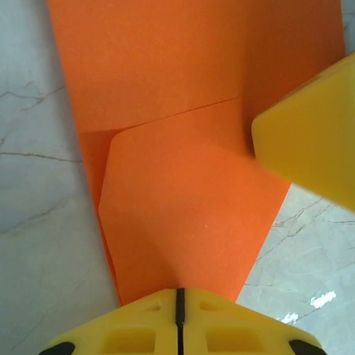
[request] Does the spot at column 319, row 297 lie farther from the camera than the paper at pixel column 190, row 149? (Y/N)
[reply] Y
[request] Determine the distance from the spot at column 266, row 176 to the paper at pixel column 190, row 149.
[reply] 2.8 cm
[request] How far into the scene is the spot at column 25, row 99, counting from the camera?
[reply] 7.0 cm
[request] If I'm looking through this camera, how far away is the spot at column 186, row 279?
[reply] 9.3 cm
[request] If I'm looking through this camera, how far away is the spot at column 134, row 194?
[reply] 8.3 cm
